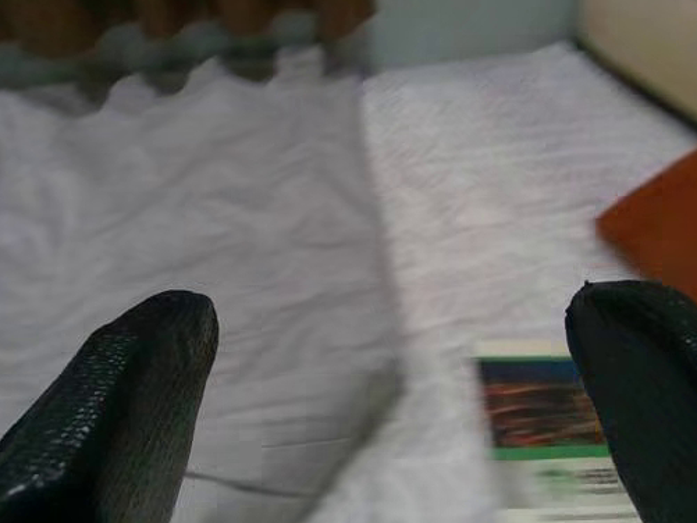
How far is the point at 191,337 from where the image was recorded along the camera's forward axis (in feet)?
0.298

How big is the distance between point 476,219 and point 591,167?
183 millimetres

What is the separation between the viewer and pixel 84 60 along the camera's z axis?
3.072 ft

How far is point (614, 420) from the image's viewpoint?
8.5 cm

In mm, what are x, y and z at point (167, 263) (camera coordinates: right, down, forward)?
(-188, 2, 584)

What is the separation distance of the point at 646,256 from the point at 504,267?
12.9 centimetres

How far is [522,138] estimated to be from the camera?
2.499 ft

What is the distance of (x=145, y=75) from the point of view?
0.958m

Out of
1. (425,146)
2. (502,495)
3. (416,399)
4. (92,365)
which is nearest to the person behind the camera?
(92,365)

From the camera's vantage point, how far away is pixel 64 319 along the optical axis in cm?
53.2

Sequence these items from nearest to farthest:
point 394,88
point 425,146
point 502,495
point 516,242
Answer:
point 502,495 < point 516,242 < point 425,146 < point 394,88

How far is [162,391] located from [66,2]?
2.938 ft

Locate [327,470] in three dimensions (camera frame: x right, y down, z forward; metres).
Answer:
(-0.015, 0.147, 0.392)

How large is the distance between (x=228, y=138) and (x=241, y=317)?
1.197ft

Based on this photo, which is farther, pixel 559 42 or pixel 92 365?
pixel 559 42

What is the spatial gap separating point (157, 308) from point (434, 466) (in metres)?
0.353

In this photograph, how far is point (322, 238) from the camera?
23.69 inches

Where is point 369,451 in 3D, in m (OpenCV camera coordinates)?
(0.015, 0.140, 0.414)

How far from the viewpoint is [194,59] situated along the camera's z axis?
0.954m

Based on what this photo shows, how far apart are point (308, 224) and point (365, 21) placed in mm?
425

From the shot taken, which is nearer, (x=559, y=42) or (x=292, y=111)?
(x=292, y=111)

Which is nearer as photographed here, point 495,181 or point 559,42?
point 495,181

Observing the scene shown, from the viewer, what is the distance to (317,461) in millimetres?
382
